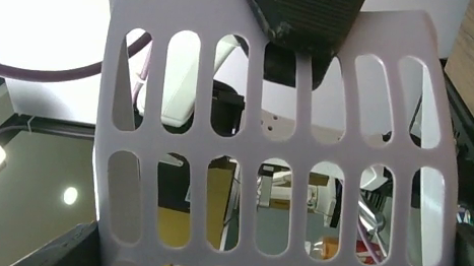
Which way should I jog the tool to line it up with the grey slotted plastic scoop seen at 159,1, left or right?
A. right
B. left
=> B. left
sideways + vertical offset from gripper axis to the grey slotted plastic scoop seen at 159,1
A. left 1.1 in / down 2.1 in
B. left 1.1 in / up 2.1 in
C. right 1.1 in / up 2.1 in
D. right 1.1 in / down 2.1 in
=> B. left 1.1 in / up 2.1 in
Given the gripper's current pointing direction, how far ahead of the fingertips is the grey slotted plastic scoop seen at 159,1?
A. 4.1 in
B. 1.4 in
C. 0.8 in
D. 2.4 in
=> C. 0.8 in
